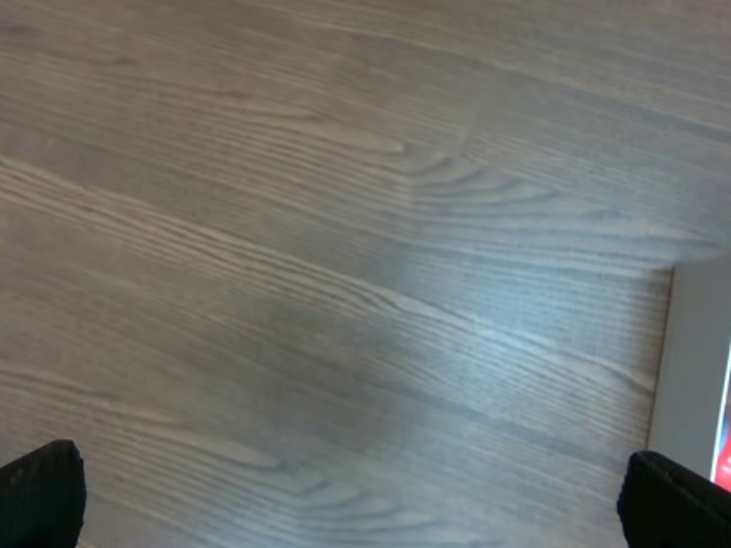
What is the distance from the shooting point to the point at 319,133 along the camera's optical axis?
0.475 meters

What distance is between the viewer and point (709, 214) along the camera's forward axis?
452mm

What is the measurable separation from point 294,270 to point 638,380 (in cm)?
29.3

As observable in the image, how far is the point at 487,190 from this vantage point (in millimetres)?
463

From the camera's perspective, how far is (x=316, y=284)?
18.17 inches

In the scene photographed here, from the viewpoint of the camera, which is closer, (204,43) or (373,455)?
(373,455)

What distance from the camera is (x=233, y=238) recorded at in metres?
0.469

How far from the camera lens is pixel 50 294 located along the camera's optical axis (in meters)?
0.472

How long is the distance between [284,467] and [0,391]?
0.255 m

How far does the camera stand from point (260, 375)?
1.496ft

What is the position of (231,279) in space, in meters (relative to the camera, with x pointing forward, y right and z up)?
(0.465, -0.114, -0.004)

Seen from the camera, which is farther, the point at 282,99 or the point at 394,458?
the point at 282,99

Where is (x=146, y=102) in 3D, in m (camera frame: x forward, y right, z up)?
(0.486, -0.195, 0.152)

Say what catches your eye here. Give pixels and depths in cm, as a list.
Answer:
- container (694, 367): 39.0 cm

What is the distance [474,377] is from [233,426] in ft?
0.662

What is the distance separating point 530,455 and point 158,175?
1.279ft

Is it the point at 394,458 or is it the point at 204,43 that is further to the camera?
the point at 204,43

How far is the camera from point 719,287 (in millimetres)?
380
